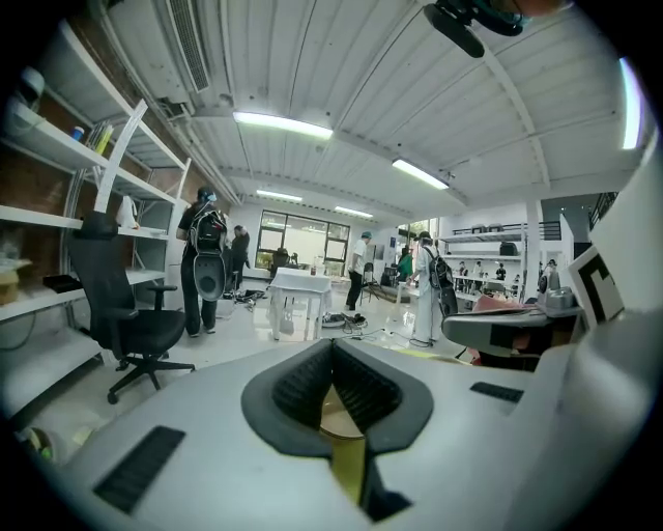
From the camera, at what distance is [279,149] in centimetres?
252.6

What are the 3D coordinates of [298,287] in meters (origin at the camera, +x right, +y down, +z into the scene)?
(-0.338, 0.273, 1.699)

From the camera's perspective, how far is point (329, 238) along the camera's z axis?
531.5 centimetres

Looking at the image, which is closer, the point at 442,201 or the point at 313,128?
the point at 313,128

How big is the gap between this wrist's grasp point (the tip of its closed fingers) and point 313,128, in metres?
2.21

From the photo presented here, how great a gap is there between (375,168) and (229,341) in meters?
3.70

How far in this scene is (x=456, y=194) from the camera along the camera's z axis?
9.336 ft

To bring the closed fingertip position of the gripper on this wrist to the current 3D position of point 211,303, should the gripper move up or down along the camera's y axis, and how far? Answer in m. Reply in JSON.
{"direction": "down", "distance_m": 0.404}

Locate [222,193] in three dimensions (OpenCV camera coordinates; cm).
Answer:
(-304.3, -197.8, 374.9)

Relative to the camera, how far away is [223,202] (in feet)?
13.28

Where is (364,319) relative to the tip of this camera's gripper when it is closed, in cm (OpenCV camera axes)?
(56.3, 88.8, 237.1)

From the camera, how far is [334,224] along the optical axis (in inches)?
208.26

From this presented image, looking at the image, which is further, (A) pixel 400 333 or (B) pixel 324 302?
(A) pixel 400 333

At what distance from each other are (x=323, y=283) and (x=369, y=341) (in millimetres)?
1012

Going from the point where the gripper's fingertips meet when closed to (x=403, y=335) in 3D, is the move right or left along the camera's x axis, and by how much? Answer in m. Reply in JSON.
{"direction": "right", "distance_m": 1.126}

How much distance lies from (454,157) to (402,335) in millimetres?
3064

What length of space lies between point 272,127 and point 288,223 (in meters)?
3.23

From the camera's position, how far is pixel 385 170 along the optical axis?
2.83 m

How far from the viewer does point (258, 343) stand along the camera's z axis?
61.07 inches

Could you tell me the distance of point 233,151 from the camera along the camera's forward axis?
252.3 centimetres

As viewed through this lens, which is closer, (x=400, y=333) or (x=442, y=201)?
(x=400, y=333)

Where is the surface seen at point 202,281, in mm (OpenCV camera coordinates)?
(-1267, 185, 1318)

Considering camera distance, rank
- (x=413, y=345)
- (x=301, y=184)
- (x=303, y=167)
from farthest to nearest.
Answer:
(x=301, y=184)
(x=303, y=167)
(x=413, y=345)

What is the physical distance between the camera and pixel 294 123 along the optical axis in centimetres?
147.6

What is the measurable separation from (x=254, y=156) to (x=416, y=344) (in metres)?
4.43

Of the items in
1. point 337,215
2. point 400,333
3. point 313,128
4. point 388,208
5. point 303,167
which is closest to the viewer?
point 313,128

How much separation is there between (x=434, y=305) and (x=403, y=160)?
2159 mm
